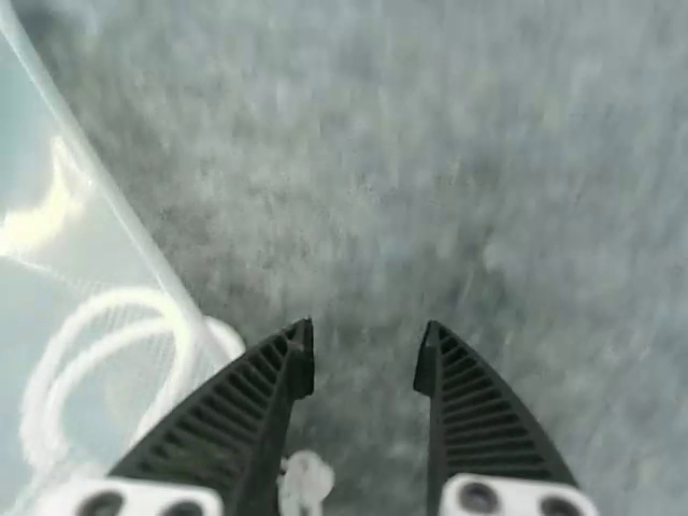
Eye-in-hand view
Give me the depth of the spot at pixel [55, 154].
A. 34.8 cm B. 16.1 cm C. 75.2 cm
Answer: B.
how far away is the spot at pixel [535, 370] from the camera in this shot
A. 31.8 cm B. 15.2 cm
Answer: B.
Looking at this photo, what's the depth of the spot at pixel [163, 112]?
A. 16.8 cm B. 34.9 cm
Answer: A.
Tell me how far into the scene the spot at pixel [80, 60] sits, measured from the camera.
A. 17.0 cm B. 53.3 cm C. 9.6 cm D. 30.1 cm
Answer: A.
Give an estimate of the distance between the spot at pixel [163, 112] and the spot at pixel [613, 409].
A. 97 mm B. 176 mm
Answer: B.
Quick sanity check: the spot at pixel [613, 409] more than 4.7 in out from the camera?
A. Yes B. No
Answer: A.
